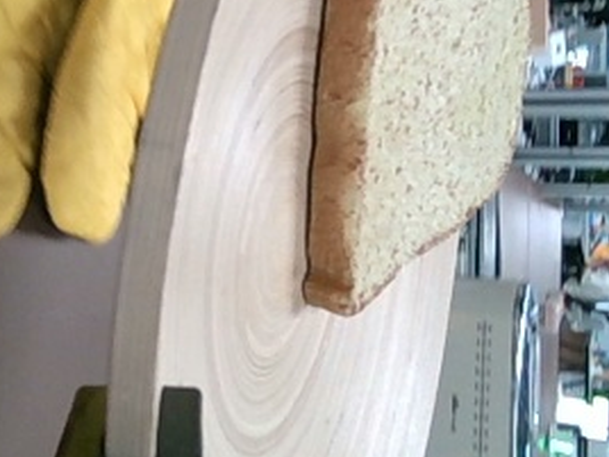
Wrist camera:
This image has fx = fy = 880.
The camera's distance to pixel (x=394, y=51) is greater than its distance to pixel (x=132, y=385) by 13.9 centimeters.
The estimated depth of pixel (x=373, y=3) from the camera is 25.9 centimeters.
From where the picture was taken, pixel (x=310, y=107) is about 27.0 centimeters away.
